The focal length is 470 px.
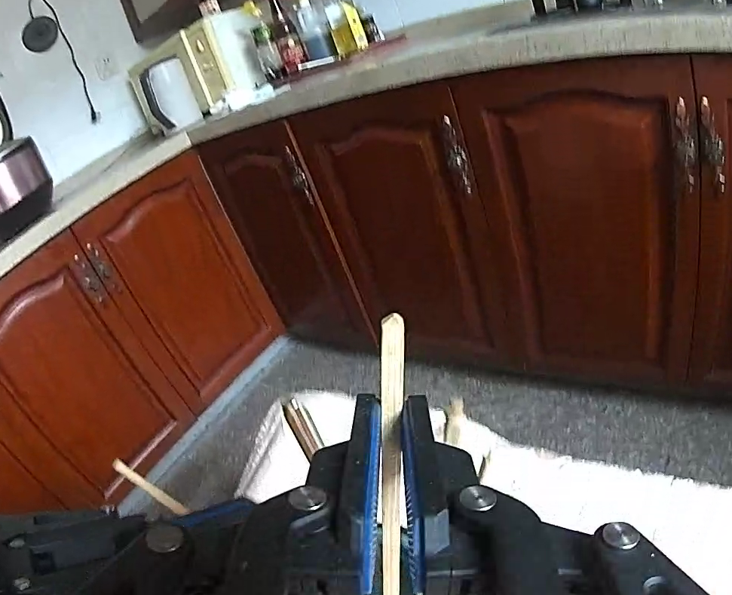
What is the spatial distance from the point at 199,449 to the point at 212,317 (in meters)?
0.415

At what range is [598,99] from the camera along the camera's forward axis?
592 mm

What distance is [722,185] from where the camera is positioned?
0.542 m

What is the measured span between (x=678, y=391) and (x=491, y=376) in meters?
0.485

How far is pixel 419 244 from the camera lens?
99.9cm

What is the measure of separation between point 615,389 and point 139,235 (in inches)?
49.52

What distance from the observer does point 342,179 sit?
0.998 meters

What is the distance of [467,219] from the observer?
2.905 ft

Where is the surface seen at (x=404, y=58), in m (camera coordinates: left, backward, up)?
(-0.063, -0.718, 0.409)

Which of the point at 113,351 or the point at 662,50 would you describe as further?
the point at 113,351

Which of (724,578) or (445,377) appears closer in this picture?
(724,578)

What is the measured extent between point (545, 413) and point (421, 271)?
0.444 metres

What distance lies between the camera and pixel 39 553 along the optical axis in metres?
0.127

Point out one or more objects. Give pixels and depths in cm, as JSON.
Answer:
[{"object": "rice cooker", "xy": [4, 191], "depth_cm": 87.5}, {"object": "pale wooden chopstick", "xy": [393, 380], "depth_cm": 12.5}]

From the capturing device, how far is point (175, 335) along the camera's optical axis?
123.9 centimetres

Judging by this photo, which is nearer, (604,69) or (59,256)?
(604,69)

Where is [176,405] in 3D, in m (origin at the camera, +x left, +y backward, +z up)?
(0.558, -1.261, -0.318)

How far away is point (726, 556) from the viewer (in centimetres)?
19.0
